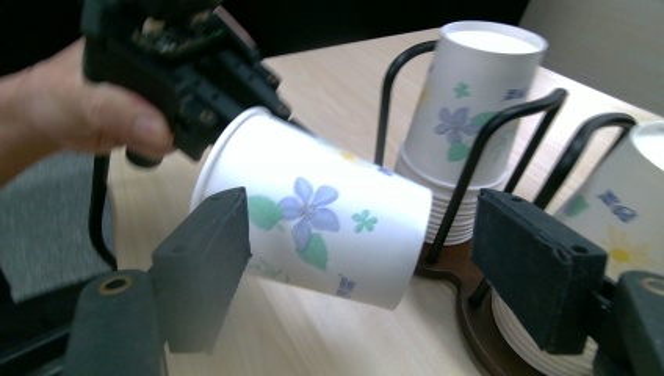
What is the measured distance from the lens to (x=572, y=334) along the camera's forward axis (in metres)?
0.069

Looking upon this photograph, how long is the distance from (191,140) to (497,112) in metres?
0.154

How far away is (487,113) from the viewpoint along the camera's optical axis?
17.8 centimetres

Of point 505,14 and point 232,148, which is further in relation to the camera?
point 505,14

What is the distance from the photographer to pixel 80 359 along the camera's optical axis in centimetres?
4.5

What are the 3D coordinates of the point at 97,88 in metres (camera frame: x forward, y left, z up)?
(0.157, 0.108, 0.047)

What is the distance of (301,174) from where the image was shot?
12.6 centimetres

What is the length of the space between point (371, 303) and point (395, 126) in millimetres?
281

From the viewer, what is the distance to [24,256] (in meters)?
1.001

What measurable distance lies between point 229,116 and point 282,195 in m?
0.051

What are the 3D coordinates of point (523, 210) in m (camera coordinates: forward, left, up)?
(0.082, -0.047, -0.005)

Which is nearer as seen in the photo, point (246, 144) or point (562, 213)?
point (246, 144)

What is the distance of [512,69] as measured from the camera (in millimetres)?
167

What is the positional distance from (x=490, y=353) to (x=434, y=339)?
32 millimetres

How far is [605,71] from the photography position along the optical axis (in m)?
1.348

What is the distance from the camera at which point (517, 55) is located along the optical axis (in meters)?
0.163

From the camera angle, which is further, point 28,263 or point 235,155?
point 28,263
